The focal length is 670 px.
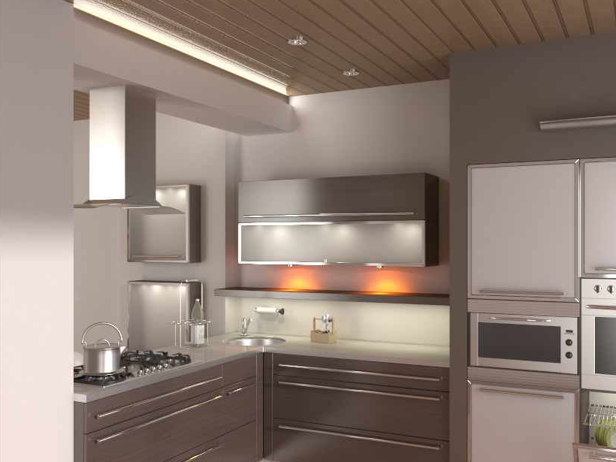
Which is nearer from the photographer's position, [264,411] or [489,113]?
[489,113]

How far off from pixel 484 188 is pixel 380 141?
1108 mm

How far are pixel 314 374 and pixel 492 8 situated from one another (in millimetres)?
2415

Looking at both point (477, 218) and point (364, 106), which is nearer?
point (477, 218)

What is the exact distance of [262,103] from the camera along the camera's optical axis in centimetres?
463

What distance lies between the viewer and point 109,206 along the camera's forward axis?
12.1ft

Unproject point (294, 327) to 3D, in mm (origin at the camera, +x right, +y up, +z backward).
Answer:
(-98, -720, -4974)

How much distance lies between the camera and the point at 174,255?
16.7 feet

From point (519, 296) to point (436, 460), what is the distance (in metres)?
1.10

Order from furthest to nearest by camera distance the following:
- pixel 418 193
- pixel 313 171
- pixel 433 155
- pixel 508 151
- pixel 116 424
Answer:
pixel 313 171, pixel 433 155, pixel 418 193, pixel 508 151, pixel 116 424

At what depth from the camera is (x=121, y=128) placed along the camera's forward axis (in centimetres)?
351

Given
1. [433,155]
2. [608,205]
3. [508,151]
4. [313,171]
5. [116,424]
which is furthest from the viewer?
[313,171]

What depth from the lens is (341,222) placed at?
176 inches

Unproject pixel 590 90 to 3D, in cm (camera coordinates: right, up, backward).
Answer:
(149, 74, -353)

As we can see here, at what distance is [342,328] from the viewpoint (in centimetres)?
480

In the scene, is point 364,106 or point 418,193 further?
point 364,106

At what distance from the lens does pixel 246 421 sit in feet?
14.0

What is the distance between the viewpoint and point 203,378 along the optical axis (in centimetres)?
384

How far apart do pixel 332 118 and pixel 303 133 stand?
0.84ft

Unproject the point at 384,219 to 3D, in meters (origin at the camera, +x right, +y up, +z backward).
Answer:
(0.50, 0.07, -4.34)

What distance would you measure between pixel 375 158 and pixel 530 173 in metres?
1.30

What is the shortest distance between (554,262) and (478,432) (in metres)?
1.06

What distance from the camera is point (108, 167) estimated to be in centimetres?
355
